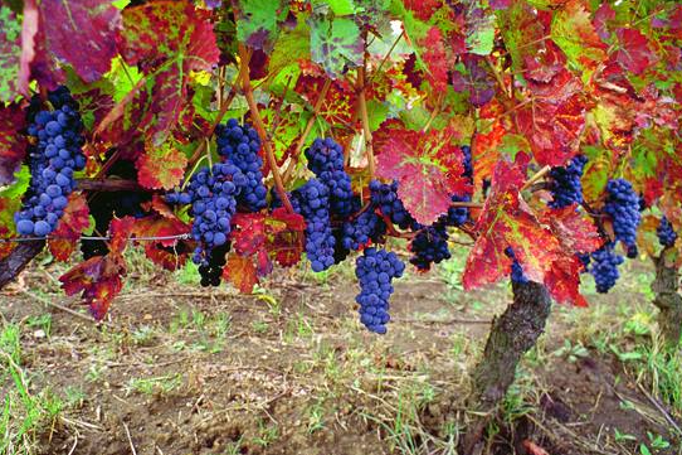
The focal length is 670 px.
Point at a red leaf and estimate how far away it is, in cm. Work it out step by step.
Position in the image: (166, 59)
Edge pixels: (154, 131), (176, 0)
Size in the image = sqrt((176 - 154)**2 + (131 - 0)**2) = 133 px
True size ~ 15.0 cm
Depth = focal length * true size / size in the image = 670 * 15.0 / 133 = 75.6 cm
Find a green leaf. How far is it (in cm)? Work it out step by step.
Position in the image: (335, 44)
Edge pixels: (316, 17), (350, 66)
Size in the image = sqrt((350 - 316)**2 + (66 - 17)**2) = 60 px
True size ~ 7.2 cm
Depth = focal length * true size / size in the image = 670 * 7.2 / 60 = 80.4 cm
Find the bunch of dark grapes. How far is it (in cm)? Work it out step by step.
Position in the image: (50, 163)
Edge pixels: (38, 236), (64, 87)
Size in the image = sqrt((64 - 38)**2 + (236 - 87)**2) = 151 px
True size ~ 17.9 cm
Depth = focal length * true size / size in the image = 670 * 17.9 / 151 = 79.4 cm
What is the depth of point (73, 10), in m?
0.630
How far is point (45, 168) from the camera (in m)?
0.810
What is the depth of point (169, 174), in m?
0.875
